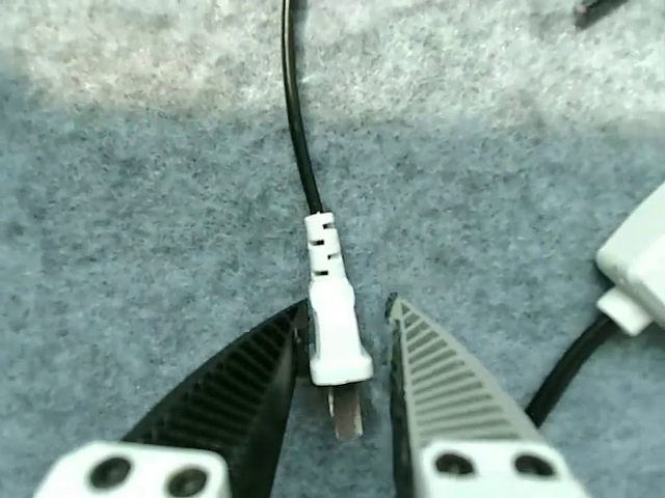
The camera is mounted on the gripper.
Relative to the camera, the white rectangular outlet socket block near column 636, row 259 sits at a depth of 106 millimetres.
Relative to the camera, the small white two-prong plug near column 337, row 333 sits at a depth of 110 millimetres.
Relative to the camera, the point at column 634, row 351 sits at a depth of 126 millimetres.
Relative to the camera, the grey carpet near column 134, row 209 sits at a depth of 116 millimetres.
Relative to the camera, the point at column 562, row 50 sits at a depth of 109 millimetres.
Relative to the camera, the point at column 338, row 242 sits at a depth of 114 millimetres.
